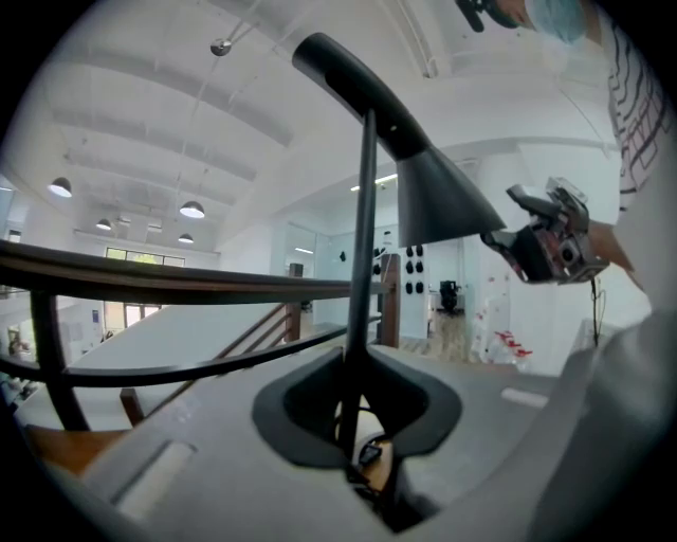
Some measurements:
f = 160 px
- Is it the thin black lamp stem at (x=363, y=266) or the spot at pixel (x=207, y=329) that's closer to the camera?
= thin black lamp stem at (x=363, y=266)
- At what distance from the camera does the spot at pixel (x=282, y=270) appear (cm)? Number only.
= 314.6
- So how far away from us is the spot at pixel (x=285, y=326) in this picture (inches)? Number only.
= 80.9
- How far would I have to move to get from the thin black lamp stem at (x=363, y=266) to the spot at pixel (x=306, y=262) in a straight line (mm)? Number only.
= 4131
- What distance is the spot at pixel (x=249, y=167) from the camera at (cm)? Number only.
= 310.1
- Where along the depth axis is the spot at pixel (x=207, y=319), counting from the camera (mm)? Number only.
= 1309
